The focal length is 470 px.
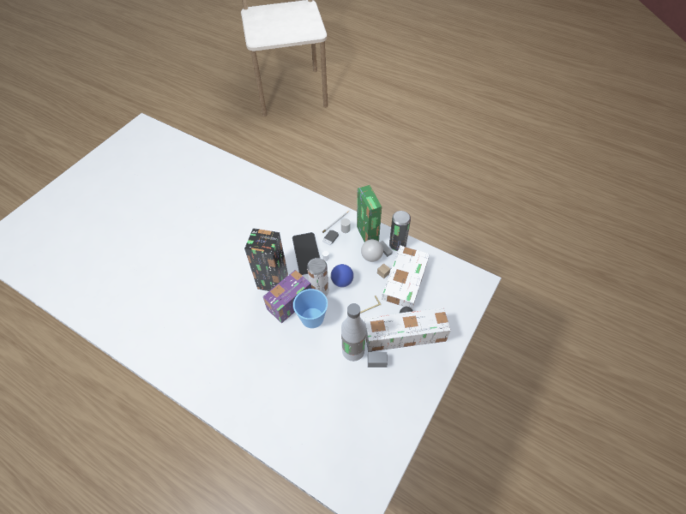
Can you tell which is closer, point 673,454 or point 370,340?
point 370,340

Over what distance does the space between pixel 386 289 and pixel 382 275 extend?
0.231ft

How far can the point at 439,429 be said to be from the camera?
1802 millimetres

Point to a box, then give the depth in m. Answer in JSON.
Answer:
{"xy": [368, 213], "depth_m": 1.294}

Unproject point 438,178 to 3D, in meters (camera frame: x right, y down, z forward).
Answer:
(0.522, -0.428, 2.554)

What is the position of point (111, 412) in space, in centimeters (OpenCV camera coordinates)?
(-92.1, 61.8, 185.6)

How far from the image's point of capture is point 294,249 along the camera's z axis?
1.416 meters

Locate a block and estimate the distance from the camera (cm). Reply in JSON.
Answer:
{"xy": [377, 359], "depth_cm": 118.9}

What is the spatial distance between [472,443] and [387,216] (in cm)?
114.6

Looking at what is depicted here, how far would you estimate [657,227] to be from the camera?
7.689 feet

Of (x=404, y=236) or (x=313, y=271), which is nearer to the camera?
(x=313, y=271)

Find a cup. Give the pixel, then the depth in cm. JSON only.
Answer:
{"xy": [310, 307], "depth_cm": 130.3}

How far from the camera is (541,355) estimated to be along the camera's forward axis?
1967 millimetres

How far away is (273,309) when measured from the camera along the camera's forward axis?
124.7 cm

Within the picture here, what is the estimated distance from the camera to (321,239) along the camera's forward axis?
1446 mm

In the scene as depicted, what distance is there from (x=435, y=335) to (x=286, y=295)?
0.402 meters

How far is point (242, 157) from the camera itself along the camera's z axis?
266.9cm

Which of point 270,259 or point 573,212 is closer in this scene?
point 270,259

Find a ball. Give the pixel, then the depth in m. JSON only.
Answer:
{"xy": [341, 275], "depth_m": 1.297}

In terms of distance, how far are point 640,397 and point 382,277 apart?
1.285m

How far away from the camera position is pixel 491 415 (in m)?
1.831
